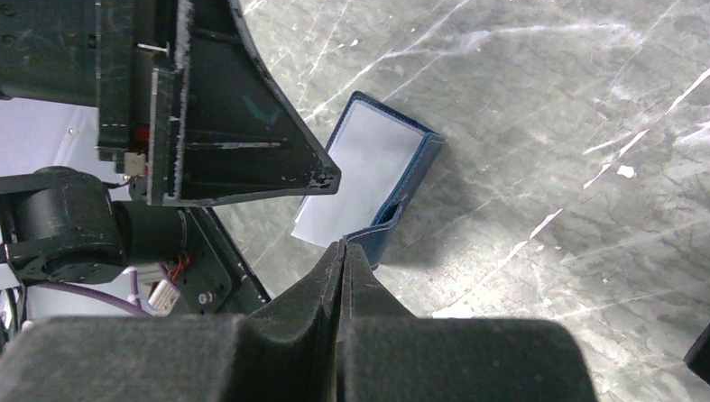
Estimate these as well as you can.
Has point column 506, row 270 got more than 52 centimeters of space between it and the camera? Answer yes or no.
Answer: No
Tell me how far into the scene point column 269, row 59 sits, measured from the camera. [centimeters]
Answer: 35.5 centimeters
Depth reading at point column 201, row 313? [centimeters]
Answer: 38.2 centimeters
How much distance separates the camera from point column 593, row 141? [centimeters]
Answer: 21.5 centimeters
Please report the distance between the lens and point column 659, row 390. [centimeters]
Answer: 19.6 centimeters
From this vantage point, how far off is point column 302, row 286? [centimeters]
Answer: 9.8 centimeters
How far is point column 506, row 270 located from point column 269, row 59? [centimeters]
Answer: 26.8 centimeters
